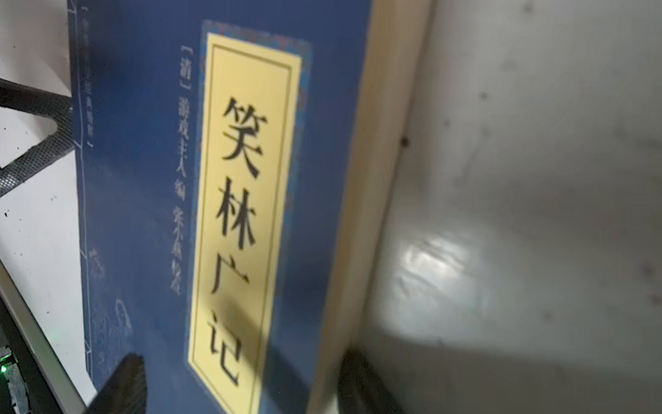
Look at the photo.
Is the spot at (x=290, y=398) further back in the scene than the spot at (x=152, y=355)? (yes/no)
no
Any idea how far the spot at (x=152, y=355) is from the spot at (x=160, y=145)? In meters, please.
0.073 m
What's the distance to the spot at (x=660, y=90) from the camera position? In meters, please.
0.061 m
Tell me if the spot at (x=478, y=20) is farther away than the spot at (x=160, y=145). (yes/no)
no
